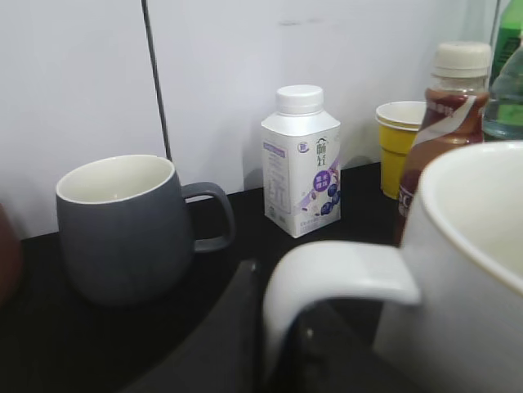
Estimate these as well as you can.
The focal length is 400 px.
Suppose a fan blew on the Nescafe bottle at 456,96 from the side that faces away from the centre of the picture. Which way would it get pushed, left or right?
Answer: left
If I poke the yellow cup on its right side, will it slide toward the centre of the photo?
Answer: yes
